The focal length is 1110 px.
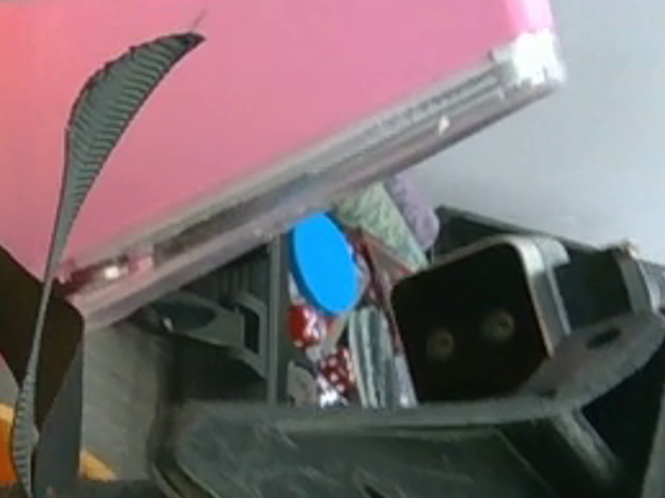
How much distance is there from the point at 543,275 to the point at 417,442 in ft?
0.355

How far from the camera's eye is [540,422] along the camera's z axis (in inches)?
8.24

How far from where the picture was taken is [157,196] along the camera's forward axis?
280mm

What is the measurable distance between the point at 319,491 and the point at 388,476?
0.054ft

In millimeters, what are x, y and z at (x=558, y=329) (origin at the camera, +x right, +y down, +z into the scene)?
(52, 20, 290)

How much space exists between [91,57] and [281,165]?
55 millimetres

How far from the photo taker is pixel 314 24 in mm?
271

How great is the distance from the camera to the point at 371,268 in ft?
1.926

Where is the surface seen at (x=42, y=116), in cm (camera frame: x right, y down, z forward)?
(-7.5, -3.5, 28.5)

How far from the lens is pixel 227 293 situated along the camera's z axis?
0.475 m

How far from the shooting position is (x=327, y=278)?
0.532 meters

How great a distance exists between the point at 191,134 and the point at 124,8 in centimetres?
3.6

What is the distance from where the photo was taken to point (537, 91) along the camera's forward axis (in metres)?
0.275

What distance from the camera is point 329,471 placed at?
17.9cm

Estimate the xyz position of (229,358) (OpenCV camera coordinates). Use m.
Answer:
(-0.042, 0.044, 0.457)

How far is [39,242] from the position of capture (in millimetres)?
284
